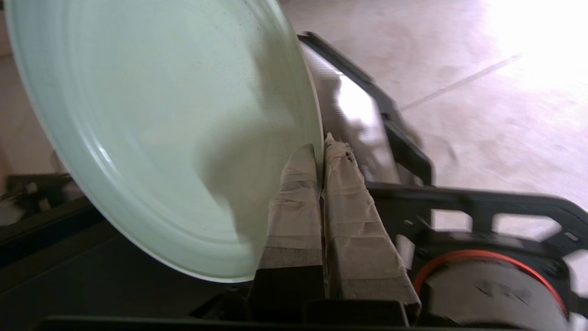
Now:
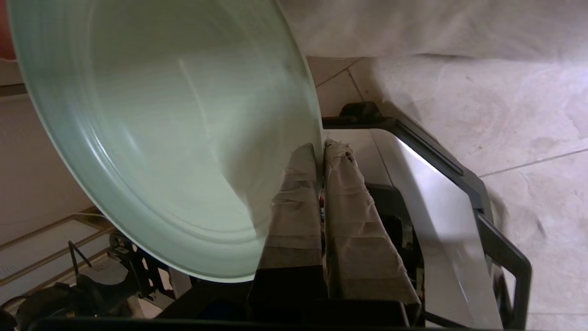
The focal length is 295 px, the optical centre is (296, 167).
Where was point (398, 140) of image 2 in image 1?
[305, 48]
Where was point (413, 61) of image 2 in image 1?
[331, 0]
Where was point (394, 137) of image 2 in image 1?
[301, 45]
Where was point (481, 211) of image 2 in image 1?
[387, 117]
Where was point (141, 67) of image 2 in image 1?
out of view
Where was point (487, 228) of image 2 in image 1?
[393, 132]
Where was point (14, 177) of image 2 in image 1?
out of view
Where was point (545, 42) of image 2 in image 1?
out of view
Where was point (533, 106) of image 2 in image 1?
[436, 36]
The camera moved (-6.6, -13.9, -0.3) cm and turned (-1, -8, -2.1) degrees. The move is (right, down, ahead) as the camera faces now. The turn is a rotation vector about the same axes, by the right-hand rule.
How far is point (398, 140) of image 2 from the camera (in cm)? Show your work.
Same point in image 1: (305, 48)
Lens distortion: small
Without the rotation = (305, 48) rotated by (1, 8, 2.1) degrees = (351, 41)
Parallax in y = 41 - 140 = -99 px
Pixels from centre = 41 - 167 = -126 px
Depth = (focal length × move down - pixels from centre × move ahead) / parallax = (295 × (-13.9) - (-126) × (-0.3)) / (-99) = (-4100.5 - 37.8) / (-99) = -4138.3 / (-99) = 41.8 cm
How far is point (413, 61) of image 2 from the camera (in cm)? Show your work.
Same point in image 1: (331, 0)
Lens distortion: small
Without the rotation = (331, 0) rotated by (1, 8, 2.1) degrees = (381, -10)
Parallax in y = -10 - 61 = -71 px
Pixels from centre = -10 - 167 = -177 px
Depth = (focal length × move down - pixels from centre × move ahead) / parallax = (295 × (-13.9) - (-177) × (-0.3)) / (-71) = (-4100.5 - 53.1) / (-71) = -4153.6 / (-71) = 58.5 cm
